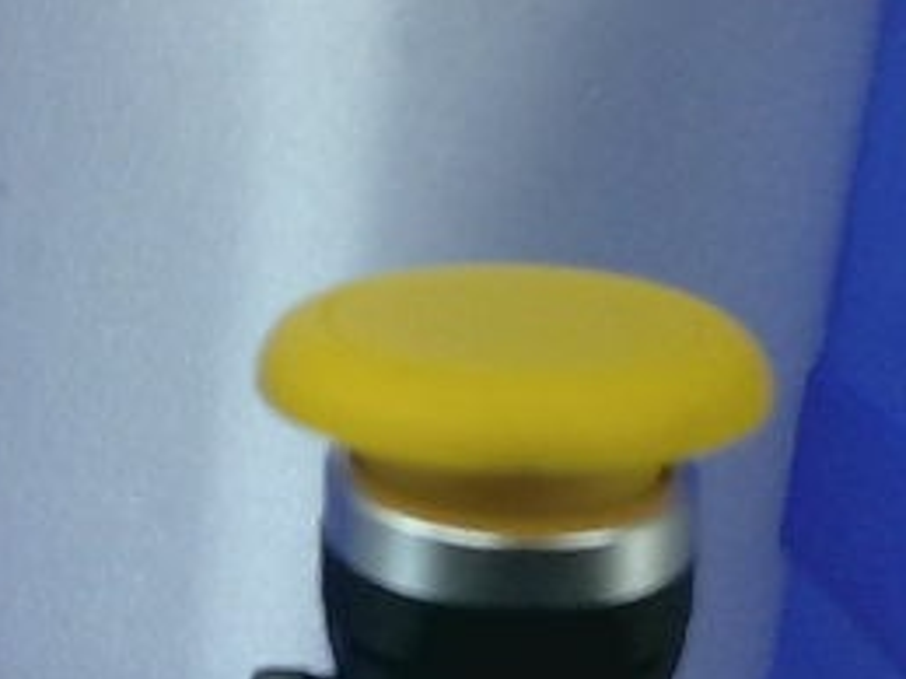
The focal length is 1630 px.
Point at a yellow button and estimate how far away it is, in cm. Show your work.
Location: (498, 376)
Endpoints: (260, 366), (770, 398)
Size in pixels = √((770 - 260)² + (398 - 366)²) = 511 px
Real size ≈ 4.6 cm
Distance = focal length × real size / size in pixels = 1630 × 4.6 / 511 = 14.7 cm
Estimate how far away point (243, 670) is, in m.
0.294
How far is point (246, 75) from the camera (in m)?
0.272
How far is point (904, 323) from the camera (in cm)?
26.2
